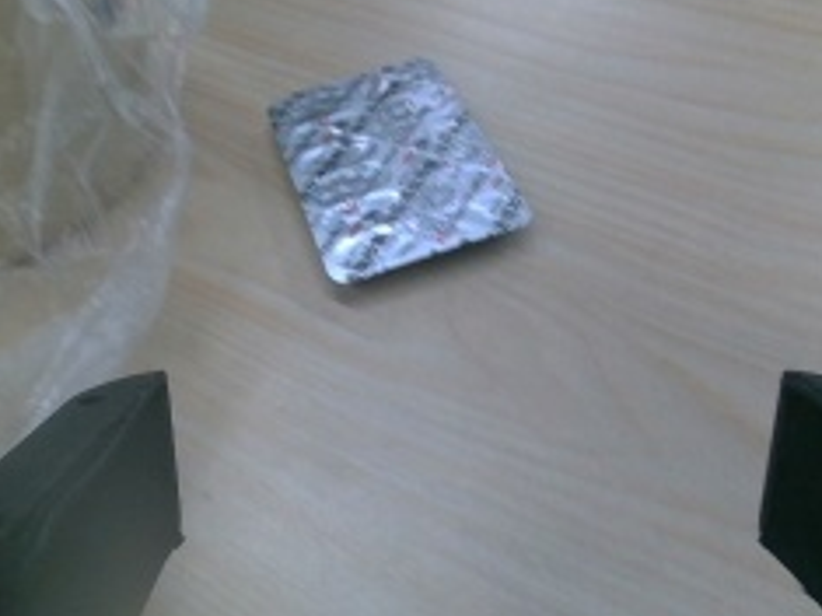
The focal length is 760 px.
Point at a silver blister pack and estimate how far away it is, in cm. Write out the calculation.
Position in the image: (411, 194)
Opposite edges: (303, 195), (482, 135)
Span in pixels = sqrt((482 - 303)**2 + (195 - 135)**2) = 189 px
Physical span ~ 5.5 cm
Depth = focal length * physical span / span in pixels = 760 * 5.5 / 189 = 22.1 cm
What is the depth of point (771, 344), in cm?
18.1
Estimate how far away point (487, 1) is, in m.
0.279
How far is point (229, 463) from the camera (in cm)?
18.0
